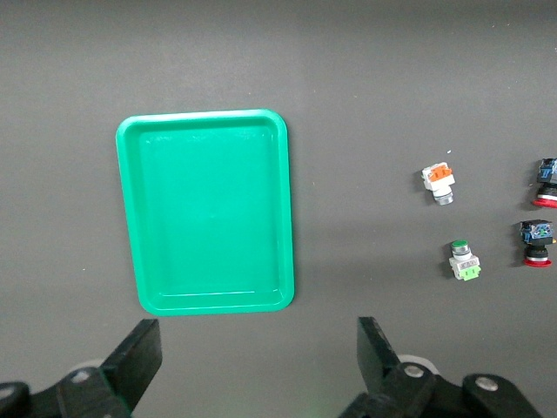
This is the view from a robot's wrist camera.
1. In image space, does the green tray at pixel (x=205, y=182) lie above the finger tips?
Yes.
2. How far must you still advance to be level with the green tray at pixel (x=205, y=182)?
The green tray at pixel (x=205, y=182): 400 millimetres.
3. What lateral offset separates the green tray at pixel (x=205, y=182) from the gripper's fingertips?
From here, 115 millimetres left.
